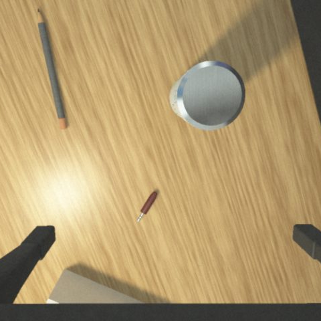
Question: how far the plug at x=148, y=204 from the surface at x=235, y=89
Measure in centimetres.
Answer: 19.8 centimeters

Question: Quick one: how much further out is the surface at x=297, y=42 than the can at x=209, y=95? Measure in centimetres.
Answer: 12.2 centimeters

Question: From this vantage point, how far off is the block at x=85, y=291? Measure in centimetres.
Answer: 38.4 centimeters

Question: Give the depth of the pen at x=51, y=72 relative to the camera. Measure in centimetres.
Answer: 34.9 centimeters

Question: From where this photo was taken, how far away is the surface at x=235, y=89? Measure in centimetres.
Answer: 23.4 centimeters

Question: What's the range from the camera to the surface at x=98, y=103? Measure in centimetres.
Answer: 36.5 centimeters

Question: What's the camera depth reading for the plug at x=148, y=204? Measure in centimetres.
Answer: 38.2 centimeters

